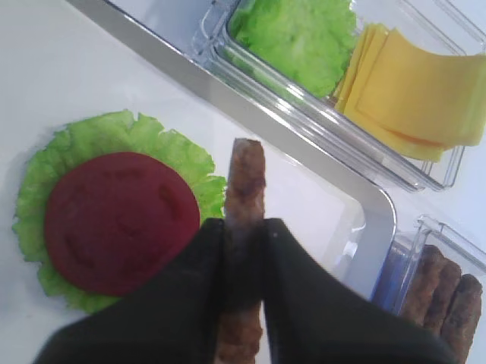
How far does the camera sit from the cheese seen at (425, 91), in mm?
293mm
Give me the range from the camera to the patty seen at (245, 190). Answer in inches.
4.5in
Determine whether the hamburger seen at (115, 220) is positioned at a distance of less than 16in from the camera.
Yes
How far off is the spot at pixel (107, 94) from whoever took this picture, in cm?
24.3cm
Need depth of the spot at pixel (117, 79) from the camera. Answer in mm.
247mm
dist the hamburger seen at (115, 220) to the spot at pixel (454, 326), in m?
0.246m
